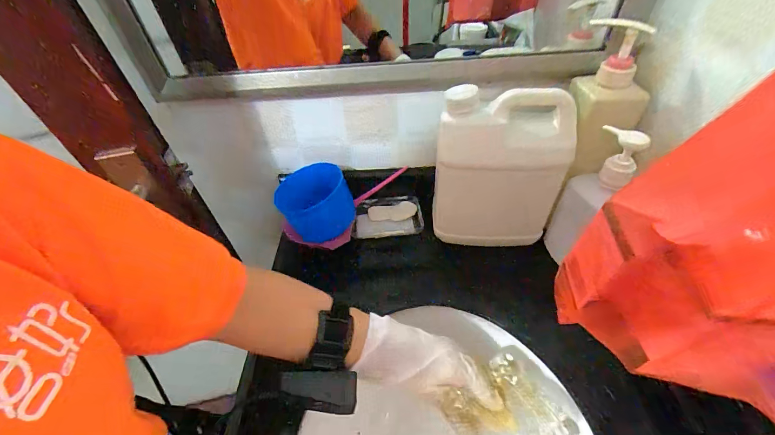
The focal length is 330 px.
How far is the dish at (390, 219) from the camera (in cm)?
54.2
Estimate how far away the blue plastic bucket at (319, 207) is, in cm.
50.7
